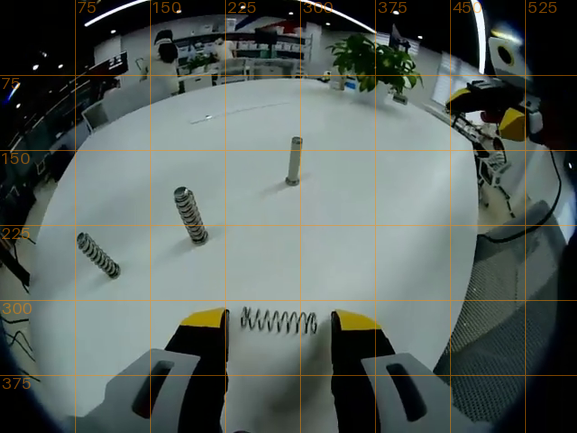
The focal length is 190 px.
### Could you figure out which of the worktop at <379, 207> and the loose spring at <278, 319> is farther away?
worktop

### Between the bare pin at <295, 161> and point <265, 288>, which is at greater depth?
bare pin at <295, 161>

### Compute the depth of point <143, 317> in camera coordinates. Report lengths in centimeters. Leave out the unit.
11.1

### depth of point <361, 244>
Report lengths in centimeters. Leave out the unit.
17.3

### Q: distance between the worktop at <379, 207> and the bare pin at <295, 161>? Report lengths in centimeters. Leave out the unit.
11.3

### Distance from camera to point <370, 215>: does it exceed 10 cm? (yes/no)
yes

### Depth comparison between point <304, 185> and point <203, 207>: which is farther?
point <304, 185>

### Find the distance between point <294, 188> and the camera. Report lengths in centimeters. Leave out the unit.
21.9

